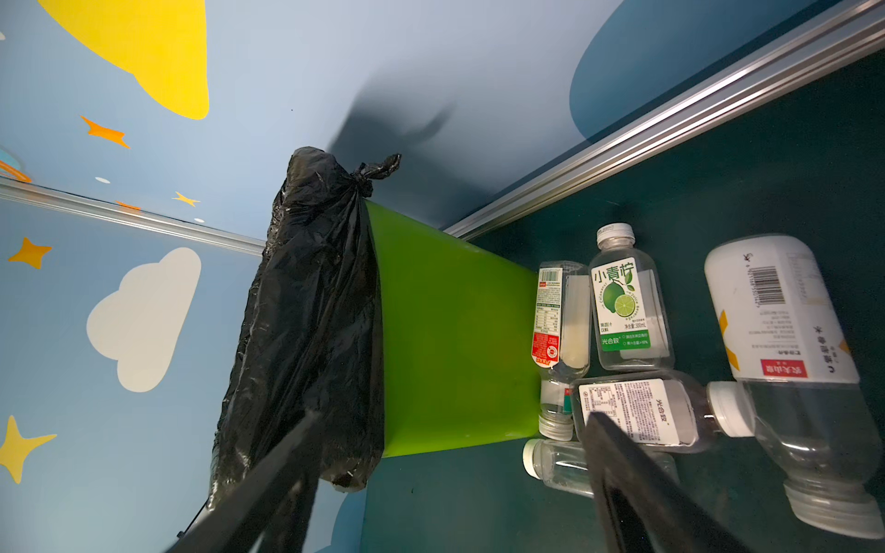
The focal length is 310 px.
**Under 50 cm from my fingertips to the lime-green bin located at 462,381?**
Yes

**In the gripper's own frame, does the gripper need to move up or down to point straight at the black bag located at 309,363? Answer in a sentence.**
For pointing at the black bag located at 309,363, the required vertical shift in the gripper's own frame is down.

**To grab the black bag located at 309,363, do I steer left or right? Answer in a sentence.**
With respect to the fingers, the black bag located at 309,363 is located on the left.

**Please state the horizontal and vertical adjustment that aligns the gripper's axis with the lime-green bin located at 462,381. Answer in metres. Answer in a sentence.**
Aligning the claw with the lime-green bin located at 462,381 in the gripper frame takes 0.022 m to the right and 0.187 m down.

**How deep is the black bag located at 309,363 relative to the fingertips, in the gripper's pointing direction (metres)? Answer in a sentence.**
Only counting the approach direction, the black bag located at 309,363 is forward of the fingertip plane by 0.122 m.

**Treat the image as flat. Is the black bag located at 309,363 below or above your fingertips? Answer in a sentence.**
The black bag located at 309,363 appears above the fingertips in the image.

